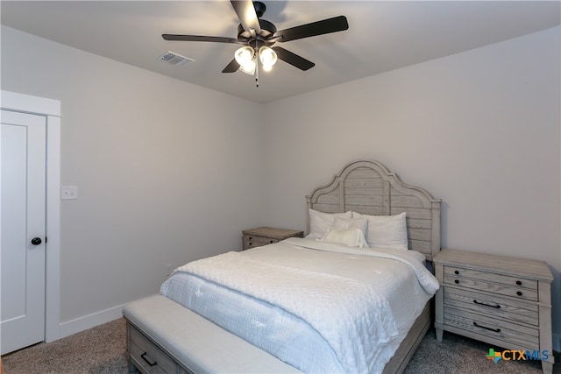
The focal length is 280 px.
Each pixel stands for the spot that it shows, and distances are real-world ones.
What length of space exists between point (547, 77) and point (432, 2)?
128 centimetres

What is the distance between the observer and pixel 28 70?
2.36m

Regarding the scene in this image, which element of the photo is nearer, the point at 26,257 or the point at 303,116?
the point at 26,257

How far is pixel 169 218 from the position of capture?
329cm

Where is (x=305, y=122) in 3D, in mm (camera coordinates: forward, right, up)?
(3896, 347, 902)

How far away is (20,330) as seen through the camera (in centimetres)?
232

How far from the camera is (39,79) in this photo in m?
2.41

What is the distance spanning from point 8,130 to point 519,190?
4296 millimetres

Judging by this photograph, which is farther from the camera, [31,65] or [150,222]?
[150,222]

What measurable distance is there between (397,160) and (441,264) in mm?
1192

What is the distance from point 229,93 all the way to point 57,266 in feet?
9.02

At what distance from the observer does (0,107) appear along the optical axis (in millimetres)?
2207

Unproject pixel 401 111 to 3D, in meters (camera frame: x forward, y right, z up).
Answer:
(3.07, 1.32, 0.83)

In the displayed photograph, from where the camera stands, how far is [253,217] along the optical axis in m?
4.29

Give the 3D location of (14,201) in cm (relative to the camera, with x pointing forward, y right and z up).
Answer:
(231, -219, -12)

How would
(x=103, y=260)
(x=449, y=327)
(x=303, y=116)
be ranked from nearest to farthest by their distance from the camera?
(x=449, y=327)
(x=103, y=260)
(x=303, y=116)

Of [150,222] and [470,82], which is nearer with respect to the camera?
[470,82]

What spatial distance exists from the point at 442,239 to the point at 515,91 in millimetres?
1476

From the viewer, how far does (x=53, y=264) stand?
249 centimetres

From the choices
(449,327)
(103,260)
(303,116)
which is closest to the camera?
(449,327)

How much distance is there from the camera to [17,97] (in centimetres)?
228

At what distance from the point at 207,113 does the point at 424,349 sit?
3429 millimetres

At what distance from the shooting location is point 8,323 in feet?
7.42
